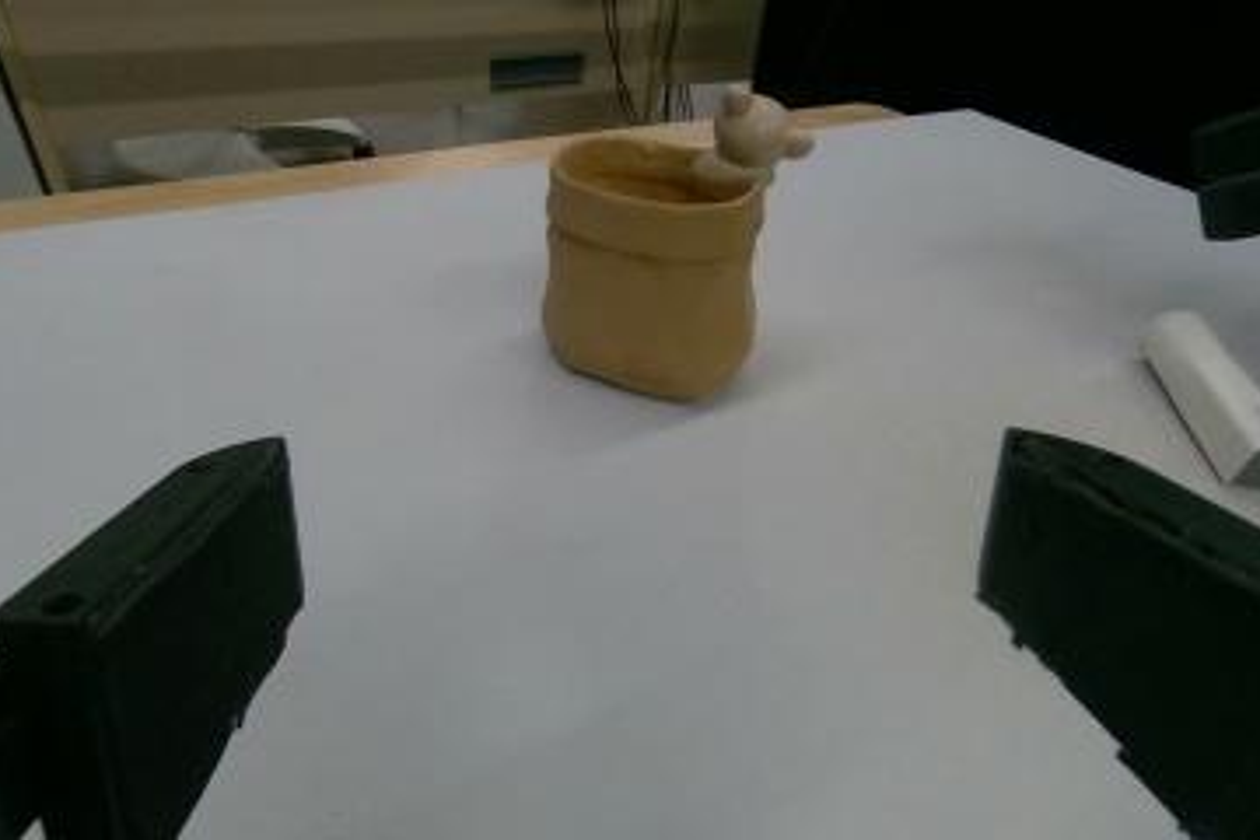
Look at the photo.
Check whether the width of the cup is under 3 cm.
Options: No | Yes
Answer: No
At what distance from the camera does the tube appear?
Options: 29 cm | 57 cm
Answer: 29 cm
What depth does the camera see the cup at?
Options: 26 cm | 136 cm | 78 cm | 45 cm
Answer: 26 cm
